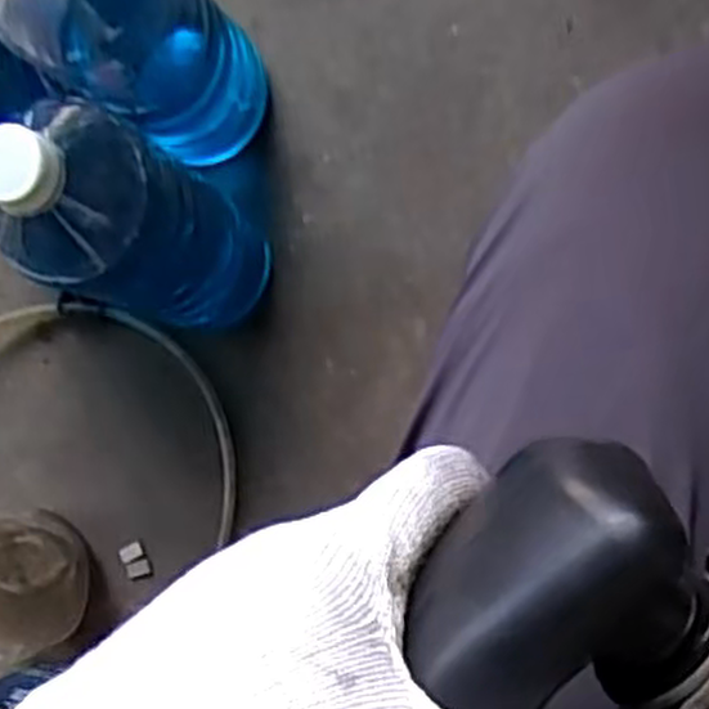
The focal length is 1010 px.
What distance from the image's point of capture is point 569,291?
0.36 m

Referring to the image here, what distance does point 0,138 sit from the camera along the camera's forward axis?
0.52m

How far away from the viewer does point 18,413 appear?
31.04 inches

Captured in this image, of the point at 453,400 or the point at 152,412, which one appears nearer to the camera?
the point at 453,400

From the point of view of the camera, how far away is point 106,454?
30.31 inches

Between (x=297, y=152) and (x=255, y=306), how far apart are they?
0.12 m

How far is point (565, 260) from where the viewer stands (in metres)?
0.36

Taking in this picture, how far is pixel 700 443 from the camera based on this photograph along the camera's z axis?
12.86 inches

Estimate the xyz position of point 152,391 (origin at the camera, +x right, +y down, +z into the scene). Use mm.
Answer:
(-148, 31, 760)

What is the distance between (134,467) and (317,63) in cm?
32.1

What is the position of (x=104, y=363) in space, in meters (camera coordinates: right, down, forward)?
(-0.185, 0.011, 0.776)

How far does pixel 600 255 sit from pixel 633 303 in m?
0.02

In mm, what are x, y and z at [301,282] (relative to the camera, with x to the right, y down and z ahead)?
(-37, -48, 749)

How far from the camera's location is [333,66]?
2.485 feet

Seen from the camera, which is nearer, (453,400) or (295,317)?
(453,400)

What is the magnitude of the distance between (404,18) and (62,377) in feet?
1.18

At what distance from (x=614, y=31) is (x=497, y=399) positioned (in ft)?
1.44

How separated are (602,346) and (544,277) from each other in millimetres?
36

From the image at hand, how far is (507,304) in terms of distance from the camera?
0.38 meters

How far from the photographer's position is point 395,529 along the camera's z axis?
0.24 meters

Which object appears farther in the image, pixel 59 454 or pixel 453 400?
pixel 59 454
